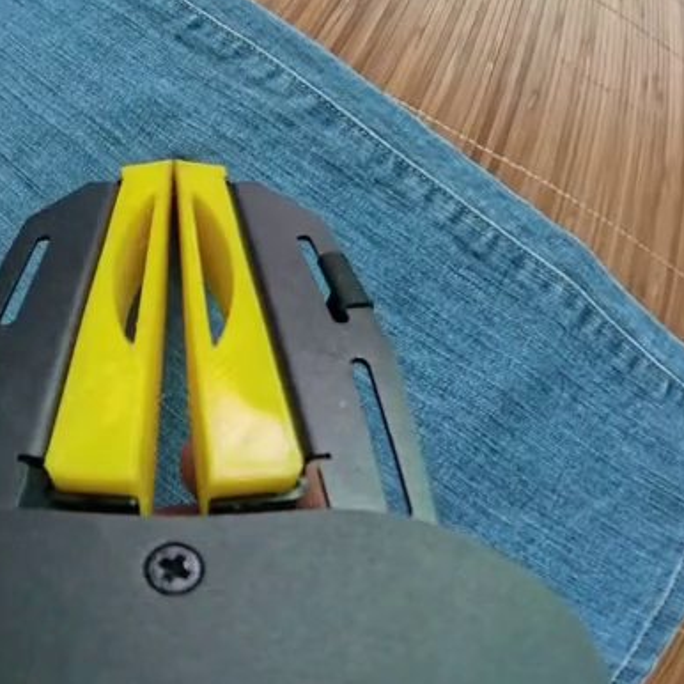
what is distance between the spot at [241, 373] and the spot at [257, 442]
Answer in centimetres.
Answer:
1.1 cm
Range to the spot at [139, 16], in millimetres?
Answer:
178 mm
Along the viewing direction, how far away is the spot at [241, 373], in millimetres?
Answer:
77 mm
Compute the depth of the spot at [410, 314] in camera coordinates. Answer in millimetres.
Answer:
193 mm
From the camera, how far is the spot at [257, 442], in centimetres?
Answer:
7.1 cm
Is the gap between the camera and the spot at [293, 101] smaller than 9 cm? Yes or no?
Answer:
No
